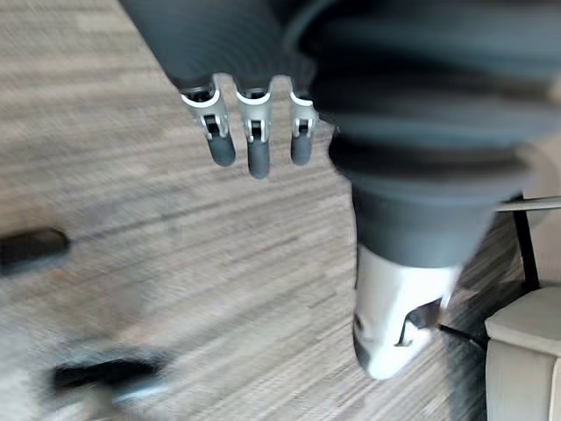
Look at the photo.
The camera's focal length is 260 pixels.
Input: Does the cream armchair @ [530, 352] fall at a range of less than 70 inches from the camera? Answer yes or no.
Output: Yes.
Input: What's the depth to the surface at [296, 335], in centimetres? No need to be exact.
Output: 68 centimetres.
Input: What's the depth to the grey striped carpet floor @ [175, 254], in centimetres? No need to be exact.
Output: 55 centimetres.
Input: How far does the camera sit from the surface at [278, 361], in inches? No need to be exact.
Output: 26 inches.
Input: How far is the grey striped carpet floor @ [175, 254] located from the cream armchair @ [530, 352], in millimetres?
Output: 939 millimetres.
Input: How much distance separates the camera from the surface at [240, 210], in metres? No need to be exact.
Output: 0.63 metres.
